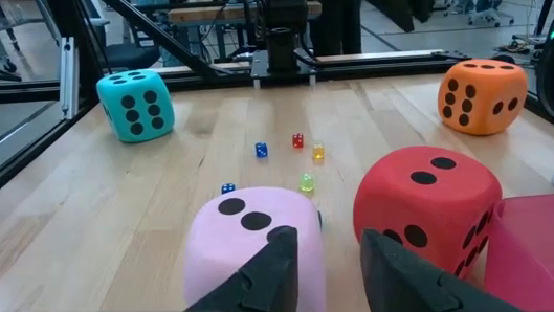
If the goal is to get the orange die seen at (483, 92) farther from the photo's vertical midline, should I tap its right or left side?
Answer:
left
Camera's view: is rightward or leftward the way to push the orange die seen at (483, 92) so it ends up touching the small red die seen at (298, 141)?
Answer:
leftward
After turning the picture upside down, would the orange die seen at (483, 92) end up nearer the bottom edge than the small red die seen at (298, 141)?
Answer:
yes
